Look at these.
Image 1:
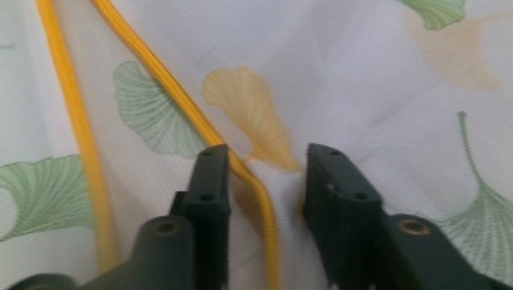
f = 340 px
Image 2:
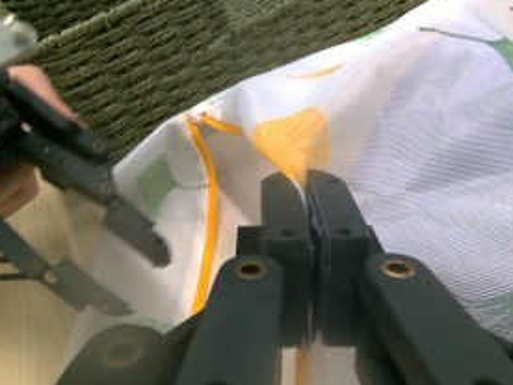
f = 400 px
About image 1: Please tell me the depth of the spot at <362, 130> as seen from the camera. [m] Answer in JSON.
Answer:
{"estimate_m": 0.122}
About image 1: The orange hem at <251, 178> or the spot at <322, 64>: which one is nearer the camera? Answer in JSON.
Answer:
{"estimate": "orange hem at <251, 178>"}
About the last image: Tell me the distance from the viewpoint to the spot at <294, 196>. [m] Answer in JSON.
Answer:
{"estimate_m": 0.097}
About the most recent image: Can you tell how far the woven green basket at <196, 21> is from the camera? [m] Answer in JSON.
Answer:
{"estimate_m": 0.280}
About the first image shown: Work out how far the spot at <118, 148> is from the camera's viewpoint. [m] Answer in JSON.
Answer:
{"estimate_m": 0.117}
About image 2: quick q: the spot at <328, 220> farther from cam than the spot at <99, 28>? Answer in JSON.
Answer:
{"estimate": false}
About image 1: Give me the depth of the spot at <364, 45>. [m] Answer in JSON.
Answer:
{"estimate_m": 0.141}
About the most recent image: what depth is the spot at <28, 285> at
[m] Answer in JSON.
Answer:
{"estimate_m": 0.280}
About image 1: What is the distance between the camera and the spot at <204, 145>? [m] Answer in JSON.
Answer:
{"estimate_m": 0.116}
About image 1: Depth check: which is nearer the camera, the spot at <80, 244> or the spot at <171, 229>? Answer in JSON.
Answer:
{"estimate": "spot at <171, 229>"}
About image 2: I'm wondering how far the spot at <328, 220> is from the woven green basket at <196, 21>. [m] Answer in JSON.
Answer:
{"estimate_m": 0.239}
